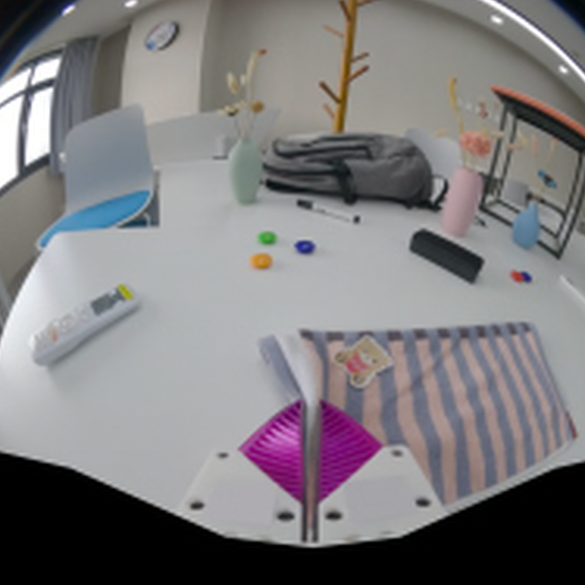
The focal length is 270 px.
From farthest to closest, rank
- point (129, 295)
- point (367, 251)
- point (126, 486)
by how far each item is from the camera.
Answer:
point (367, 251) > point (129, 295) > point (126, 486)

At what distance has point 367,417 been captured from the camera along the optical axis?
18.8cm

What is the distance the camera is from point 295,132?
2.27 m

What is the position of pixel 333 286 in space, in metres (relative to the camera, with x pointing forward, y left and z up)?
(0.345, -0.051, 0.008)

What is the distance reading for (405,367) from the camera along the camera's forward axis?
0.741 feet

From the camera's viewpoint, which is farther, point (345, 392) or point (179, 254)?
point (179, 254)

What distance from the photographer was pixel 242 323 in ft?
0.93

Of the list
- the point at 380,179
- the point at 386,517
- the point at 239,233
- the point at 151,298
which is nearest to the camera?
the point at 386,517

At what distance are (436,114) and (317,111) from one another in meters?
1.15

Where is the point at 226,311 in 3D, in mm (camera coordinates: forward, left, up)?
(299, 73, -20)

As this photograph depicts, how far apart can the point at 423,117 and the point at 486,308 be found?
100.83 inches

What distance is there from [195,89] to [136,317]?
7.772 feet

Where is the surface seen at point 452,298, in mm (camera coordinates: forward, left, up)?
(334, -220, -8)

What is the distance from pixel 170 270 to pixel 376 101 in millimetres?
2552

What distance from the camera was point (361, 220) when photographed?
53.2cm

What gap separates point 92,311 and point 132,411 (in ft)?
0.47

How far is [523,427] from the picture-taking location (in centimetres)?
15.9

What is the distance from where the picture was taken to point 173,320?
0.926ft

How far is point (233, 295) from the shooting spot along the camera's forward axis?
1.055 ft

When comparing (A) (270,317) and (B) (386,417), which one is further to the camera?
(A) (270,317)

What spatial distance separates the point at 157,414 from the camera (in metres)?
0.19

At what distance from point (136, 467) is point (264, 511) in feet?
0.52

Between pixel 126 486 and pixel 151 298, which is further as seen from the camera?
pixel 151 298
